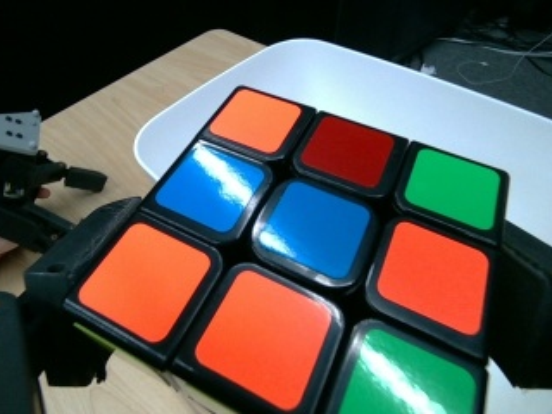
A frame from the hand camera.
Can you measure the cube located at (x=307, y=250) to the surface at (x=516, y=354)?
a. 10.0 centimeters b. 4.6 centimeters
b
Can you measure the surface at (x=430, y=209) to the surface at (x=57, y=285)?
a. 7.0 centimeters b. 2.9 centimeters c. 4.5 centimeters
a
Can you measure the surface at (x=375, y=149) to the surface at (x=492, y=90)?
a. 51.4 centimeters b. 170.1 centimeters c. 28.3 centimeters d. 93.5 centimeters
b
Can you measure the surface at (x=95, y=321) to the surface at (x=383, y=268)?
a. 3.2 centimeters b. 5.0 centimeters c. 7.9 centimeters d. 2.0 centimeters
b
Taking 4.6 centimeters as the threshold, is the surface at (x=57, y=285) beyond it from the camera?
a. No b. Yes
b
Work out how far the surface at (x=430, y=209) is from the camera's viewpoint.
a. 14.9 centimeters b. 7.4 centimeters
b
